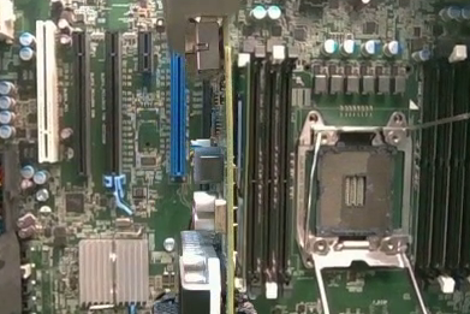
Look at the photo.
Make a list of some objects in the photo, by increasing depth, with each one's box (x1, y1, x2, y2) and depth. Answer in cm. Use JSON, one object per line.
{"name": "white expansion slot", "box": [36, 20, 59, 164], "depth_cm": 28.8}
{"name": "black RAM slot", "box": [137, 31, 154, 88], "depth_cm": 29.4}
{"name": "black RAM slot", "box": [105, 31, 120, 174], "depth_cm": 29.4}
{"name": "black RAM slot", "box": [72, 32, 90, 179], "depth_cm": 29.7}
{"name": "black RAM slot", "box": [432, 63, 452, 269], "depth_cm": 30.0}
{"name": "black RAM slot", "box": [256, 64, 275, 283], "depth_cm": 30.0}
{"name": "blue expansion slot", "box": [169, 53, 188, 178], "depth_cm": 30.2}
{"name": "black RAM slot", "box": [202, 81, 214, 138], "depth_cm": 30.2}
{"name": "black RAM slot", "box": [448, 67, 470, 267], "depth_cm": 30.4}
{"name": "black RAM slot", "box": [243, 66, 261, 285], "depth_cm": 30.5}
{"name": "black RAM slot", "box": [424, 63, 441, 269], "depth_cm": 30.9}
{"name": "black RAM slot", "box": [278, 61, 293, 286], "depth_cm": 31.0}
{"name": "black RAM slot", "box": [415, 65, 435, 269], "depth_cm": 31.0}
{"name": "black RAM slot", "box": [438, 64, 456, 267], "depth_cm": 31.3}

